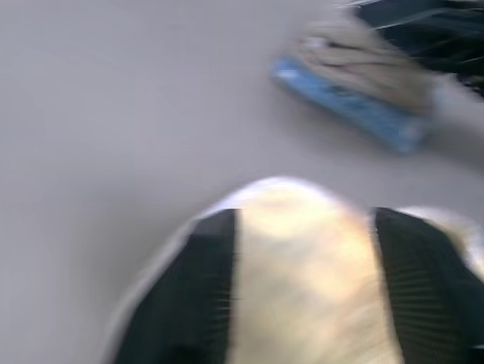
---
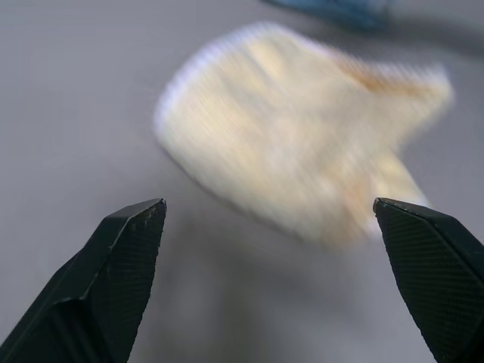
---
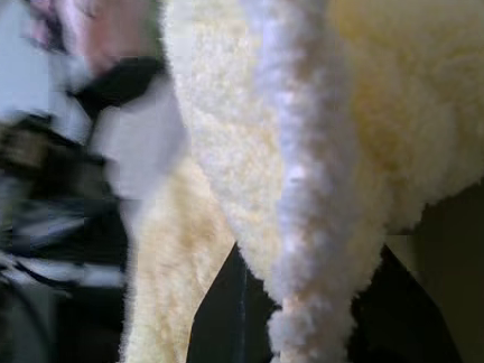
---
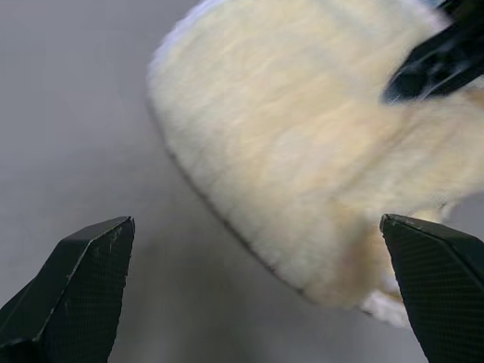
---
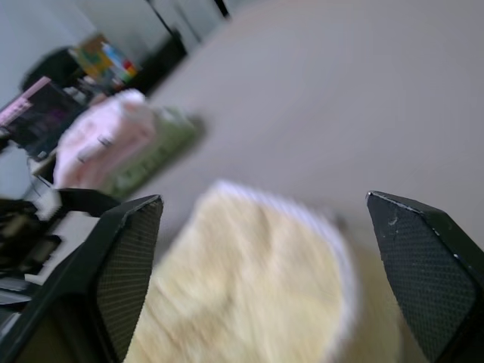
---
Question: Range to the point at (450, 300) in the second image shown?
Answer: 6.5 cm

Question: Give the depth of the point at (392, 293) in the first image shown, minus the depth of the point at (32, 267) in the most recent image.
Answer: -14.2 cm

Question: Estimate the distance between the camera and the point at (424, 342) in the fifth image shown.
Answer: 7.1 cm

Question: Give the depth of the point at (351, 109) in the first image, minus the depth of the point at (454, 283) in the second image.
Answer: 32.5 cm

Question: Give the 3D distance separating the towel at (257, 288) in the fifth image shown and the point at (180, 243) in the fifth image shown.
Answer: 7.9 cm

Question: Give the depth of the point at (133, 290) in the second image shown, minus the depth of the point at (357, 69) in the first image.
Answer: -30.6 cm

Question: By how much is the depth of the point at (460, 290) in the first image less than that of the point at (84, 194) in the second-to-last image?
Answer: 8.8 cm

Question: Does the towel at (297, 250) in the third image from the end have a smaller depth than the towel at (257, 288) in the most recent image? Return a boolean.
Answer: True

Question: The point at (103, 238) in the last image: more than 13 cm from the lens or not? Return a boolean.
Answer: False

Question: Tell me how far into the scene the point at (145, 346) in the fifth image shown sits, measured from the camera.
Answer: 20.2 cm

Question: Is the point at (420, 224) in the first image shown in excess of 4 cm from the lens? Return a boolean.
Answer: True

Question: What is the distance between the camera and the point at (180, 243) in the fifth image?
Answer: 23.4 cm

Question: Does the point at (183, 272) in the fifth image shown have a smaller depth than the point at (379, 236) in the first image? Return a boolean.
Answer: False

